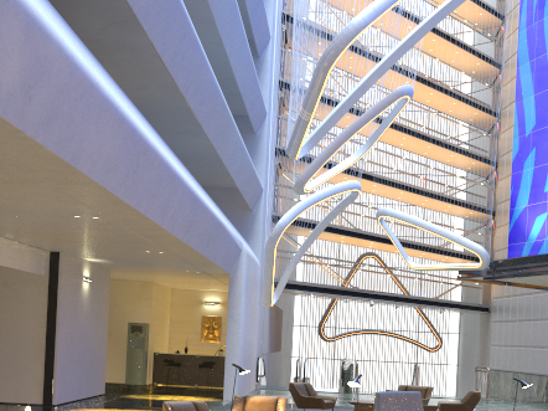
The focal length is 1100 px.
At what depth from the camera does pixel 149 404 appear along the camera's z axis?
1048 inches

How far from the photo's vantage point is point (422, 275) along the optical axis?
51954mm

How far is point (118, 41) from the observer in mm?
19701

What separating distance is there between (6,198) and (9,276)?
10.0 m

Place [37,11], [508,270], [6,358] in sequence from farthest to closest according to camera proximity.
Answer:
[508,270]
[6,358]
[37,11]

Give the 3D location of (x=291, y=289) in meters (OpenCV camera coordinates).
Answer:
(0.71, 3.35, 43.65)

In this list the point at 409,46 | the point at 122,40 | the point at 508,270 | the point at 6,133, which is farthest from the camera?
the point at 508,270

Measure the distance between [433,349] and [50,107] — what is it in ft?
163

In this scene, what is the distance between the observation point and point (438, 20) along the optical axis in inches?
1042

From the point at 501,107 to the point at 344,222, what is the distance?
16.2 meters

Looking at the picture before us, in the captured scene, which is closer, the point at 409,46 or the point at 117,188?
the point at 117,188

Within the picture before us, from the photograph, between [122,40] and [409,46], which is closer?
[122,40]

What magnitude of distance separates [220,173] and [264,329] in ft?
27.1

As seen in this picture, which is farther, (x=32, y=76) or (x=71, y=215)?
(x=71, y=215)

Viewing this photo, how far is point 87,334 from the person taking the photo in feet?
90.3

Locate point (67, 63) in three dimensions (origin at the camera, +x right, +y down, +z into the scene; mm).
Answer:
(-1876, -1270, 10381)

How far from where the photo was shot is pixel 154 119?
26.5 meters

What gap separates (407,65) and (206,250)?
29.2 m

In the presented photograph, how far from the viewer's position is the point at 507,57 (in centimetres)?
5803

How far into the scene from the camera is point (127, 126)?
13279 mm

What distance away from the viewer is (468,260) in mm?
55810

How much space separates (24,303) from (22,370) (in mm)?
1495

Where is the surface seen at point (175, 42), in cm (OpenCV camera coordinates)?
(-155, -254, 1796)
